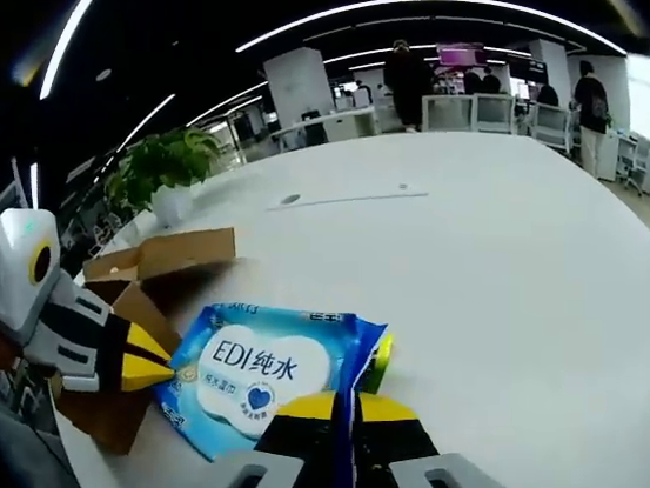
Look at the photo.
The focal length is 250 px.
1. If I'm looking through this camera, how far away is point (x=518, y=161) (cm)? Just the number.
41.6
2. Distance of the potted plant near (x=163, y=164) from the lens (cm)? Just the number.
56.6
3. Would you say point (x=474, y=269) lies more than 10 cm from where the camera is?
yes
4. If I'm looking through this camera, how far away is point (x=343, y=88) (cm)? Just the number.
514.3
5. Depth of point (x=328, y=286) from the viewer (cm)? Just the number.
23.9
